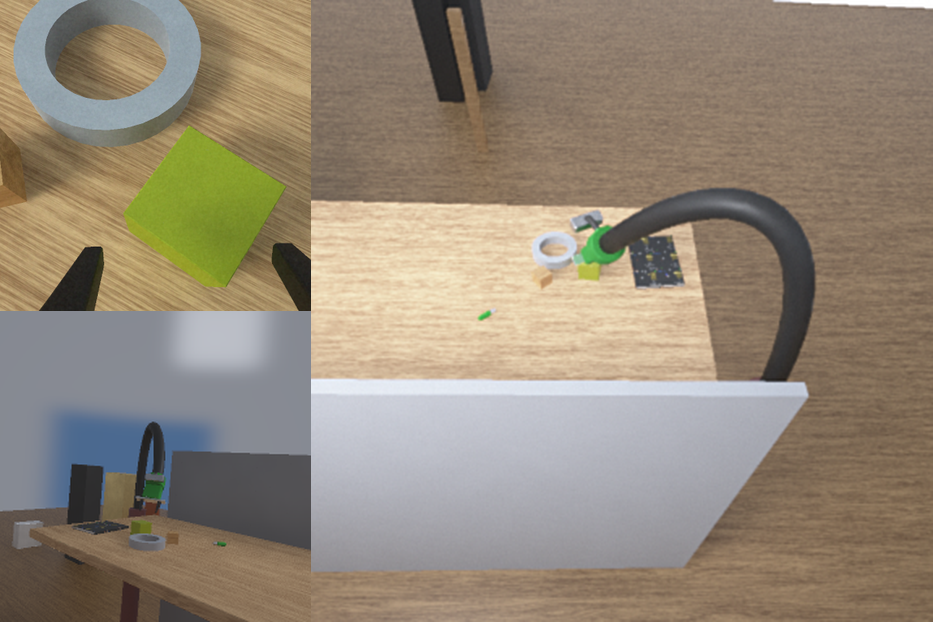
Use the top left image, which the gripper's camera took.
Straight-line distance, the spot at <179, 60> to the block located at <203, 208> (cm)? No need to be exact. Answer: 10cm.
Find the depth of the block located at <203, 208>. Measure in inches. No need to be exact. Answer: 6in.
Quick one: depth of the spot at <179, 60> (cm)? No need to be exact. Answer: 20cm.
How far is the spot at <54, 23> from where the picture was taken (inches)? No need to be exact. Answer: 8in.
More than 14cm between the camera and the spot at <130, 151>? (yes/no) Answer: Yes.
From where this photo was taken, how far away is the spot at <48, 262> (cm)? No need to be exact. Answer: 18cm.
